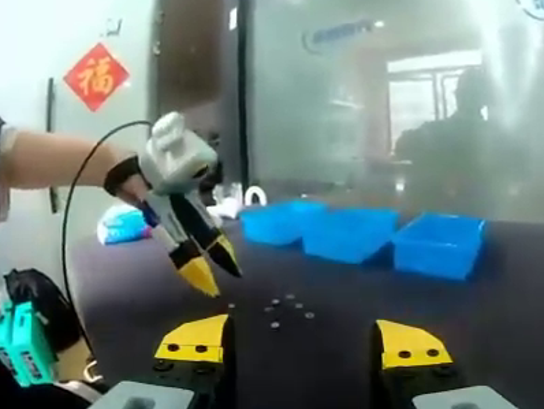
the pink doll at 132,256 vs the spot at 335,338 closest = not in frame
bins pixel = 351,234
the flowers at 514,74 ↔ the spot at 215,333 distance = not visible
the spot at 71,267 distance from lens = 45.0 cm
